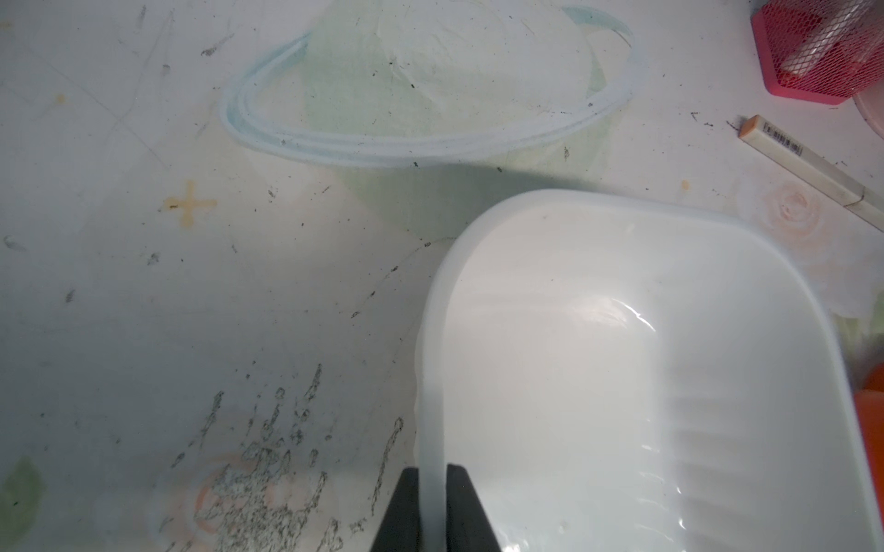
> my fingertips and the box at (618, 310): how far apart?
13.5 cm
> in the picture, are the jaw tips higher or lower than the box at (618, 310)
lower
